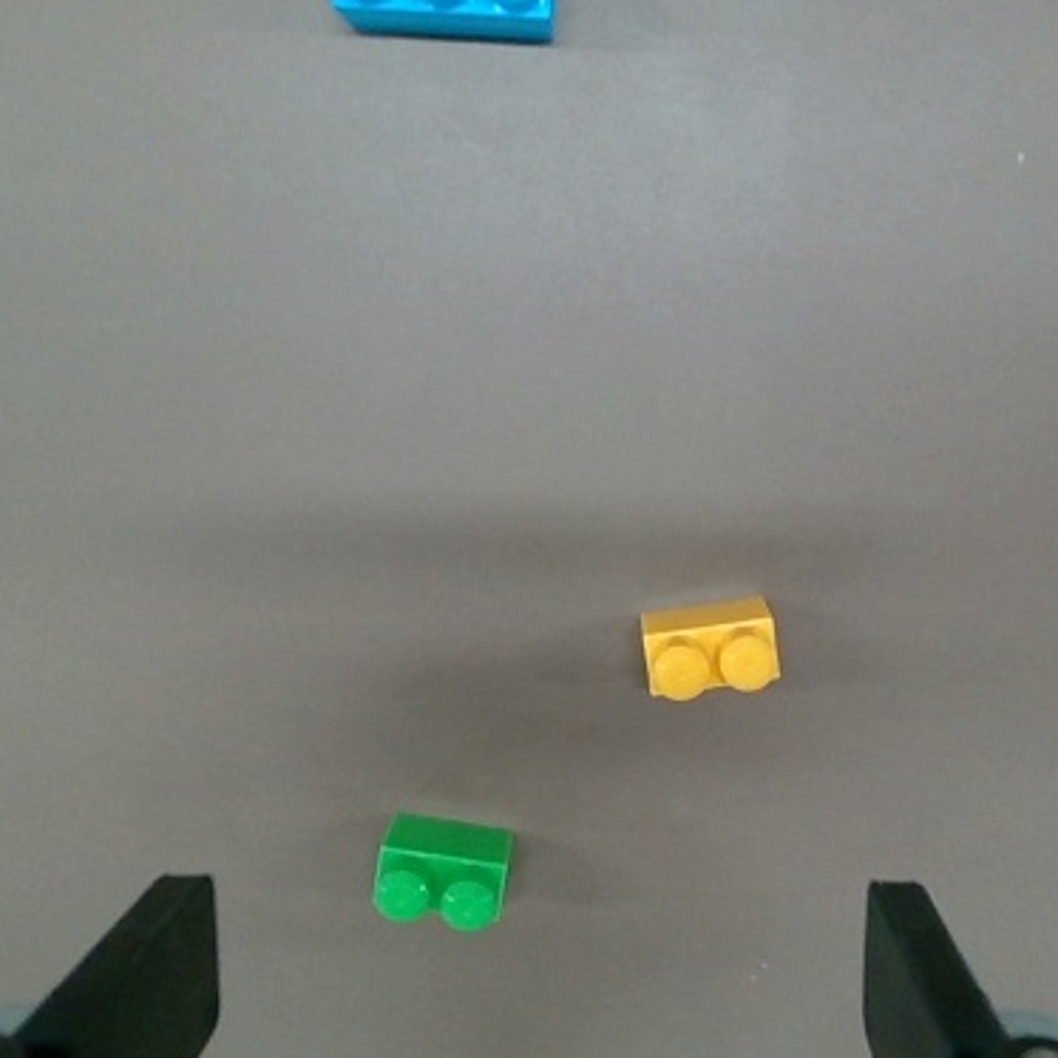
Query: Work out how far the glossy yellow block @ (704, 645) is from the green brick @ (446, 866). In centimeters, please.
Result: about 16.8 cm
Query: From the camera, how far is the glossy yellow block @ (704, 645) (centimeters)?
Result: about 51.2 cm
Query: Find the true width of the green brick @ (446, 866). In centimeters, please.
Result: about 4.4 cm
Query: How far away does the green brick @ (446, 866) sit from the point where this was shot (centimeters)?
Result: about 53.4 cm
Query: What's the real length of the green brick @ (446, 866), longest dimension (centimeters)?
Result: about 6.3 cm
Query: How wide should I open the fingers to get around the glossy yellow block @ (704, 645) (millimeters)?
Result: about 41 mm
